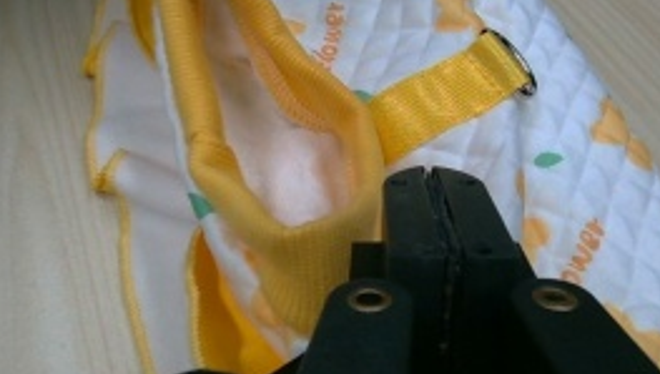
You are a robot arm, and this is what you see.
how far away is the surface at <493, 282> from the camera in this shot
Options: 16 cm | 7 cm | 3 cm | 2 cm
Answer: 7 cm
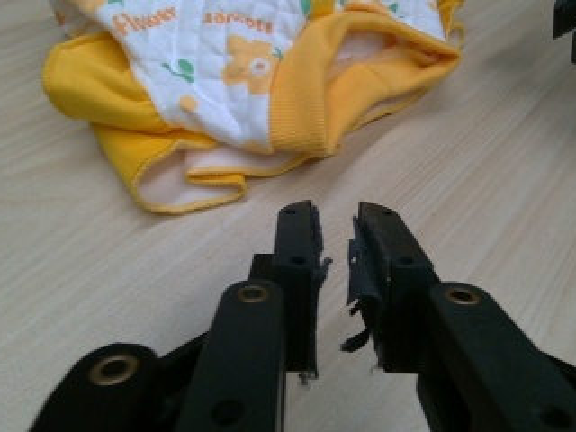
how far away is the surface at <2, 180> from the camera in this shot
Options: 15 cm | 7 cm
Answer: 15 cm
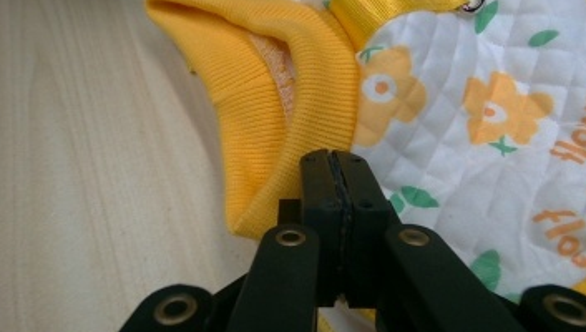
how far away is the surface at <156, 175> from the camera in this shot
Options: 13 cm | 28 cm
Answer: 13 cm
